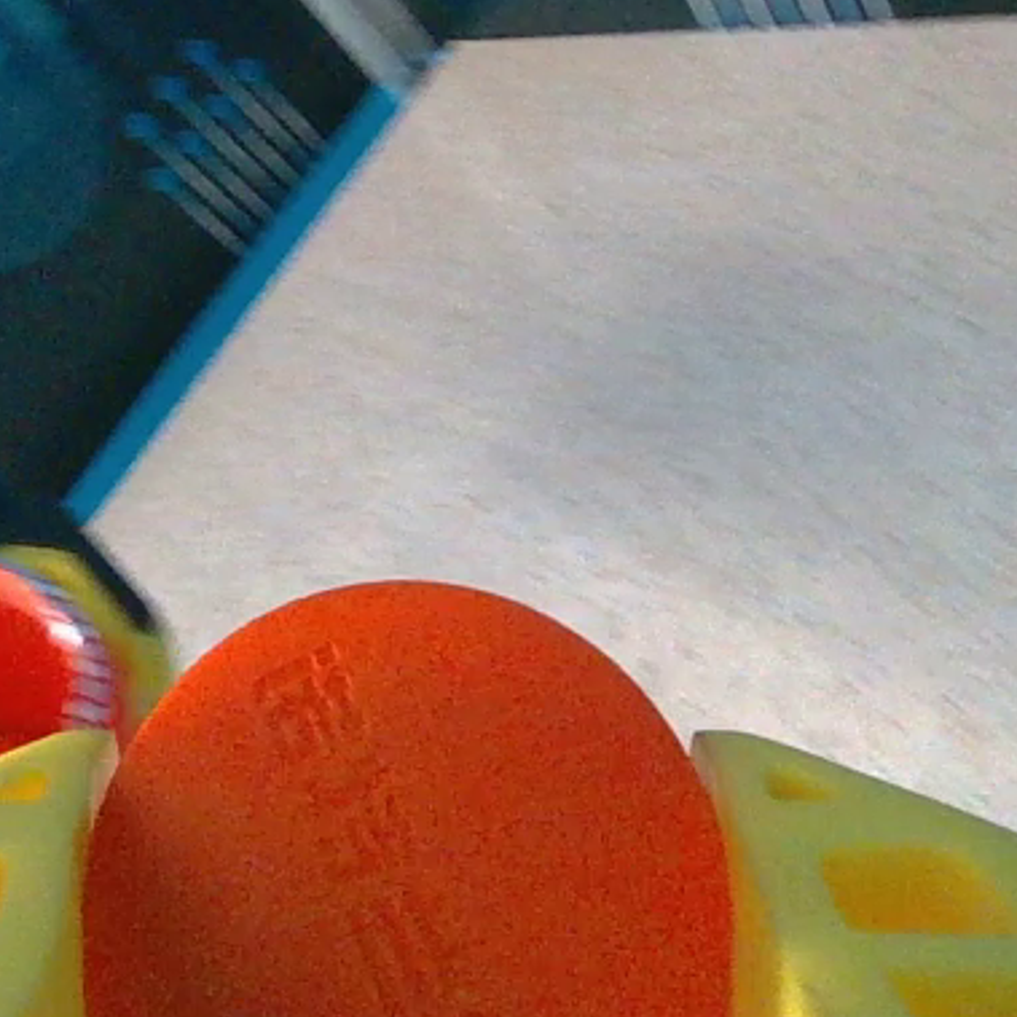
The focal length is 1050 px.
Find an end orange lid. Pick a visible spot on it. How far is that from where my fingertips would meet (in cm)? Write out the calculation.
Where the fingertips would meet: pixel (413, 798), depth ≈ 9.3 cm
End orange lid: pixel (409, 819), depth ≈ 7.5 cm
Ahead = object depth - fingertip depth = 7.5 - 9.3 = -1.8 cm
Right of the fingertips ≈ -0.1 cm
Down from the fingertips ≈ -0.5 cm
Straight-line distance = √(ahead² + right² + down²) = √((-1.8)² + (-0.1)² + (-0.5)²) = 1.9 cm
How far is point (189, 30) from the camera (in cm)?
79.2
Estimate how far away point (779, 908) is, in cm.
6.2
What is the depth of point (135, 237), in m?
0.81
